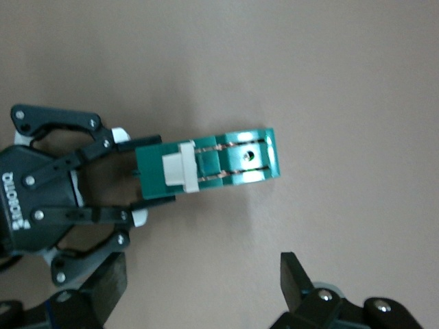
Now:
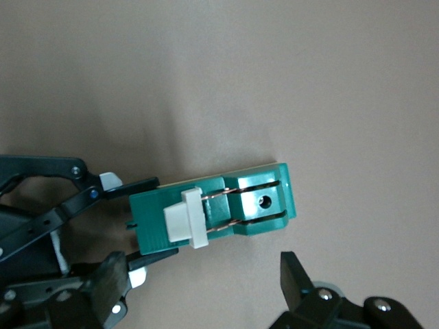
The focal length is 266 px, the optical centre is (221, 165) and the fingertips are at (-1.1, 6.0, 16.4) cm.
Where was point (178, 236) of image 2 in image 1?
[173, 181]
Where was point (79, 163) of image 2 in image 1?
[96, 117]
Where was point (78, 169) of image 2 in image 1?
[94, 122]
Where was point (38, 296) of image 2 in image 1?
[59, 219]
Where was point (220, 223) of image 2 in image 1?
[211, 174]
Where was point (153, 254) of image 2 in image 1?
[153, 199]
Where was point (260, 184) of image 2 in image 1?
[246, 141]
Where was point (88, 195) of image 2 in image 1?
[101, 145]
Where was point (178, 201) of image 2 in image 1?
[175, 151]
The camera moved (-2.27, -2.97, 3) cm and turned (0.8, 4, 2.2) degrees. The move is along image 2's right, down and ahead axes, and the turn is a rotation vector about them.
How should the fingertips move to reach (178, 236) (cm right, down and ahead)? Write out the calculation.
Match in image 1: (173, 181)
Lens distortion: small
Corrected for the turn = (173, 181) rotated by (-0.8, -4, -2.2) degrees = (154, 187)
Parallax in y = 187 - 236 = -49 px
Pixels from centre = 187 - 165 = 22 px
Depth = (focal length * move down - pixels from centre * move ahead) / parallax = (266 * (-2.97) - 22 * 3) / (-49) = (-790.02 - 66) / (-49) = -856.02 / (-49) = 17.5 cm
Right of the camera = (x - centre x) * depth / focal length = (178 - 221) * 17.5 / 266 = -2.8 cm
Down from the camera = (y - centre y) * depth / focal length = (236 - 165) * 17.5 / 266 = 4.7 cm
From the fingertips = (right, down, depth) - fingertips = (-2.8, 4.7, 17.5) - (-1.1, 6.0, 16.4) = (-1.7, -1.3, 1.1) cm
Between the fingers? maybe
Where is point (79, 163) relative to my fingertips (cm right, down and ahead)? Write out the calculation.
Match in image 1: (96, 117)
Lens distortion: small
Corrected for the turn = (96, 117) rotated by (-0.8, -4, -2.2) degrees = (71, 124)
Parallax in y = 124 - 163 = -39 px
Pixels from centre = 124 - 165 = -41 px
Depth = (focal length * move down - pixels from centre * move ahead) / parallax = (266 * (-2.97) - (-41) * 3) / (-39) = (-790.02 - (-123)) / (-39) = -667.02 / (-39) = 17.1 cm
Right of the camera = (x - centre x) * depth / focal length = (79 - 221) * 17.1 / 266 = -9.1 cm
Down from the camera = (y - centre y) * depth / focal length = (163 - 165) * 17.1 / 266 = -0.1 cm
From the fingertips = (right, down, depth) - fingertips = (-9.1, -0.1, 17.1) - (-1.1, 6.0, 16.4) = (-8.0, -6.1, 0.7) cm
Between the fingers? no
